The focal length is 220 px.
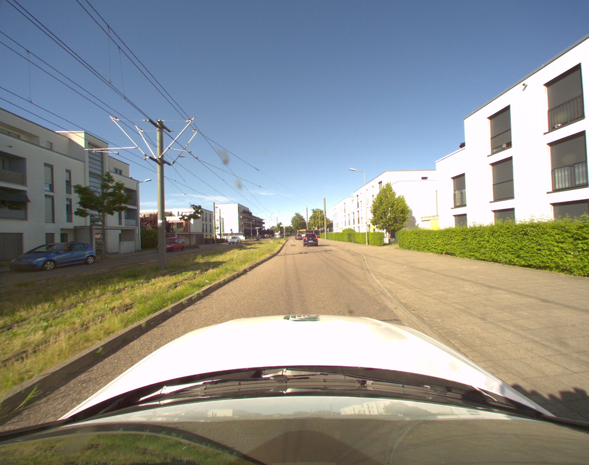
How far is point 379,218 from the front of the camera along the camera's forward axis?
22751 mm

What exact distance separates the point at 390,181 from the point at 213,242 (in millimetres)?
38002

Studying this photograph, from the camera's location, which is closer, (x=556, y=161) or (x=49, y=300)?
(x=49, y=300)

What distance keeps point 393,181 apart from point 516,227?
21677 mm

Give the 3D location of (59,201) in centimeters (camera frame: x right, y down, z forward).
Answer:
(-2271, -279, 2092)

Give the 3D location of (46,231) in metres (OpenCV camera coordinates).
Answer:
(-22.53, 0.07, 19.68)

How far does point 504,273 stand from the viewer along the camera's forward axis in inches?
256

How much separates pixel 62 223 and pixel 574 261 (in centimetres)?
3380

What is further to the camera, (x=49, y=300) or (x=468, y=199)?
(x=468, y=199)

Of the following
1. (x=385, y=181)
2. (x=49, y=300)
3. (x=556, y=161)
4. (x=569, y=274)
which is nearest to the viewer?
(x=49, y=300)

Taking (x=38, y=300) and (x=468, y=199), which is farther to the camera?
(x=468, y=199)

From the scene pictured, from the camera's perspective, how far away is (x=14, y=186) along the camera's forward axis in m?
17.5

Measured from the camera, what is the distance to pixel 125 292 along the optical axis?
239 inches

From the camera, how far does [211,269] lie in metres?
9.75

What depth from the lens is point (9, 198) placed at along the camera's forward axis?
16.9 m

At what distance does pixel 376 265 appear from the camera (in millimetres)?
9313

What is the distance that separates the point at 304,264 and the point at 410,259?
508 cm

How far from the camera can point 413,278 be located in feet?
21.3

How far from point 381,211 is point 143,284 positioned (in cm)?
2037

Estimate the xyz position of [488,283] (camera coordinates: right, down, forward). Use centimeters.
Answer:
(473, 129, 549)

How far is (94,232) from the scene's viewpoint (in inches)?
819

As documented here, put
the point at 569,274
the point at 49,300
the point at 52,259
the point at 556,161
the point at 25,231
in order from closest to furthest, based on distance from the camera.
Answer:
the point at 49,300 < the point at 569,274 < the point at 556,161 < the point at 52,259 < the point at 25,231

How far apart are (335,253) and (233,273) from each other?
35.3 ft
